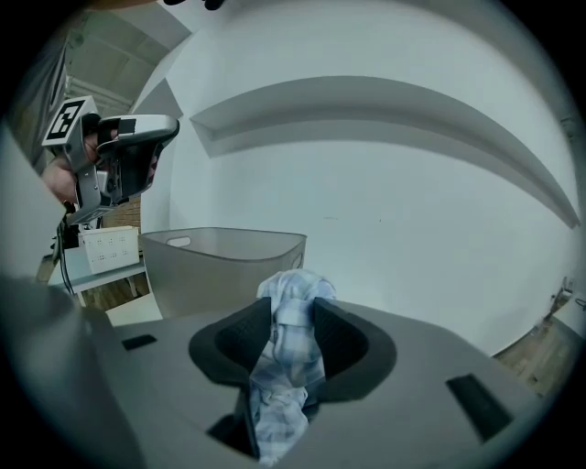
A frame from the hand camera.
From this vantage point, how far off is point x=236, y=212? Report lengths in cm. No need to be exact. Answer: about 56cm
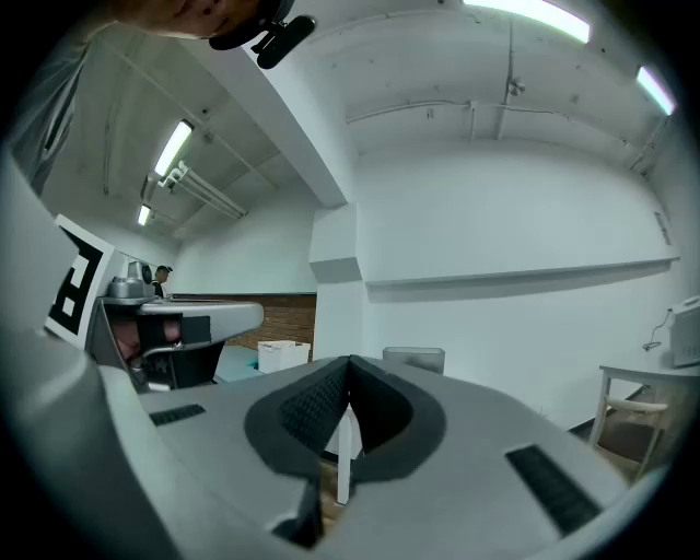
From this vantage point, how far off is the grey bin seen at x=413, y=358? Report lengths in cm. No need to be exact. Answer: about 80cm
